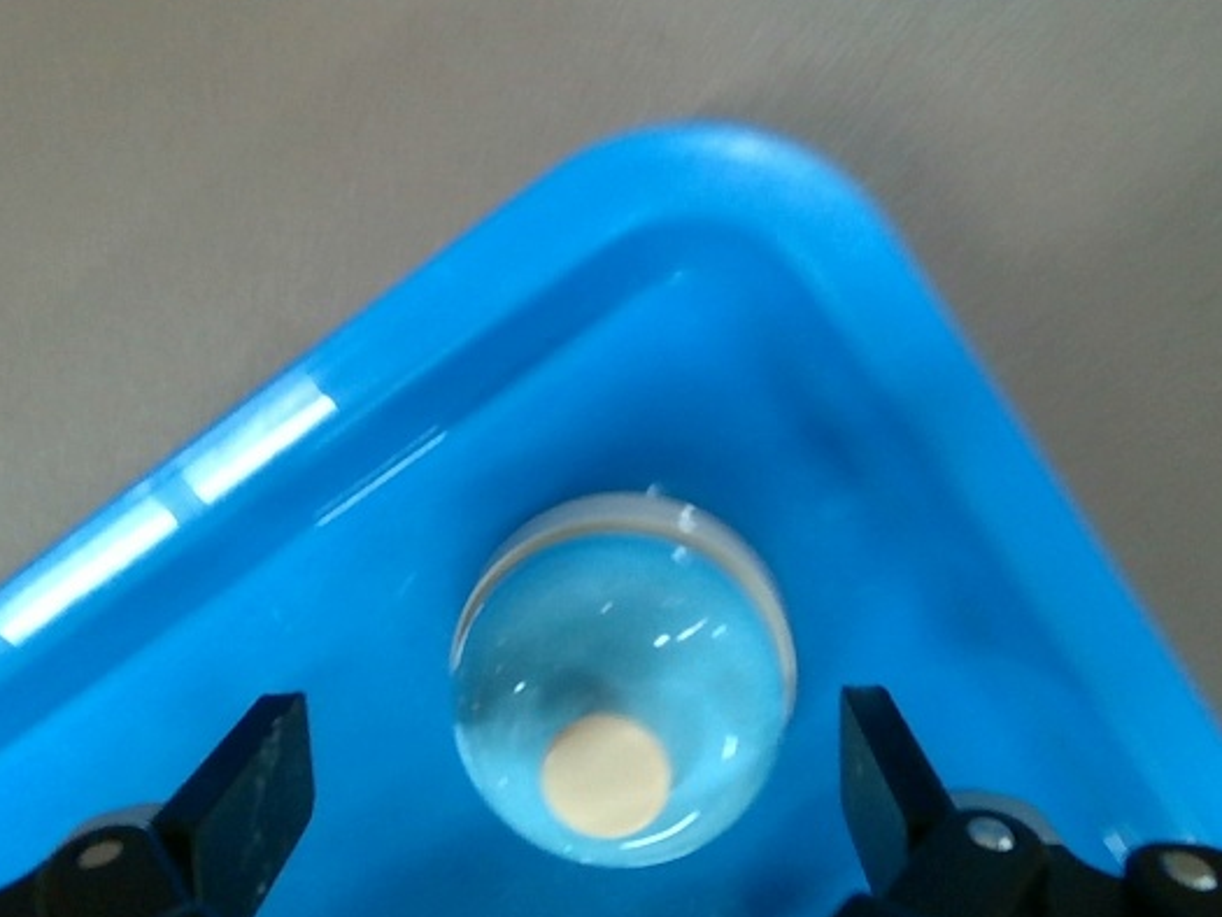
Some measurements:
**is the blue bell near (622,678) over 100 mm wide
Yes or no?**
No

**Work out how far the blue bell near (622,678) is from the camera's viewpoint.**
Roughly 138 mm

